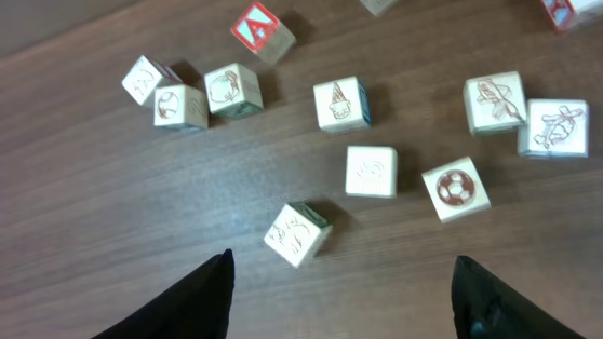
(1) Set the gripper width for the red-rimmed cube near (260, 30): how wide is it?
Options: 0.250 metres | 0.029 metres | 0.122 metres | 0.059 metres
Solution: 0.029 metres
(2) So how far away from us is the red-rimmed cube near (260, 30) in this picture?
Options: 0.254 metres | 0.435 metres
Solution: 0.254 metres
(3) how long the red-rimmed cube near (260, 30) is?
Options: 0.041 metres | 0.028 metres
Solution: 0.041 metres
